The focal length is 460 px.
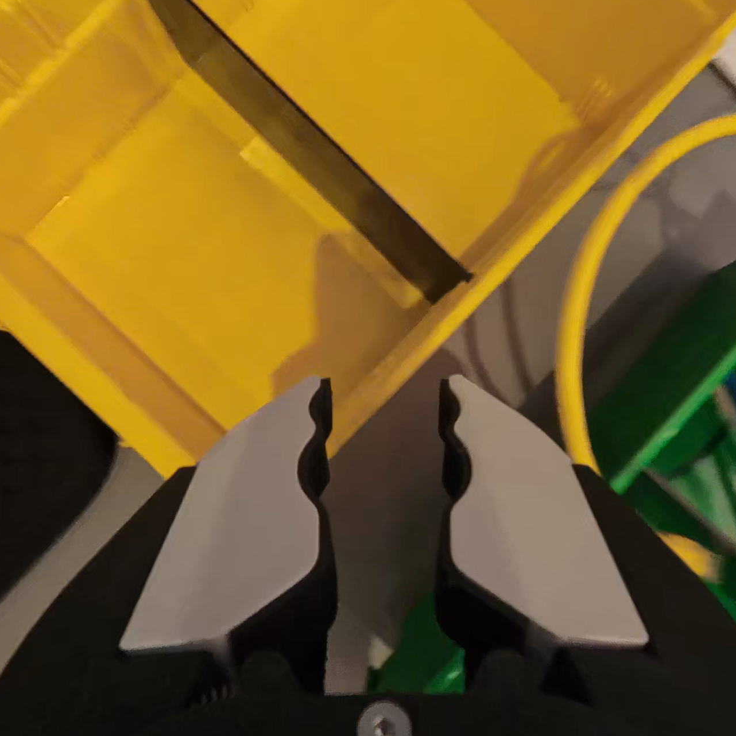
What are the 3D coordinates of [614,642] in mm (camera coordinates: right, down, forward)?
(33, 37, 58)

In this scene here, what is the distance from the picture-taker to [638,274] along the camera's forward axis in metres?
0.255

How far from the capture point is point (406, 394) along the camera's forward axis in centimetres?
25.5

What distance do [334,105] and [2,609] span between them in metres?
0.330

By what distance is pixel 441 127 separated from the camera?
0.264m

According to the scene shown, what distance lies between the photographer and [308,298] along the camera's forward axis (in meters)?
0.259

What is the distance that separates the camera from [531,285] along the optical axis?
0.843 feet

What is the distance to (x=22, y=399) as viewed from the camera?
0.798 feet

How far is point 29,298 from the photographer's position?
219 millimetres

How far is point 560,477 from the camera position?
0.088m

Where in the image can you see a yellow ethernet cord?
(579, 275)

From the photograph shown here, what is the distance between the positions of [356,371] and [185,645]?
19.9 cm

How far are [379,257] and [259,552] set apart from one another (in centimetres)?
20.8

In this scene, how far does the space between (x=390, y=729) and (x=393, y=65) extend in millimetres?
298

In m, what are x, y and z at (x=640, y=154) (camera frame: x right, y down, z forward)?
(0.152, -0.117, 0.261)

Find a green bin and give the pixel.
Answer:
(705, 335)
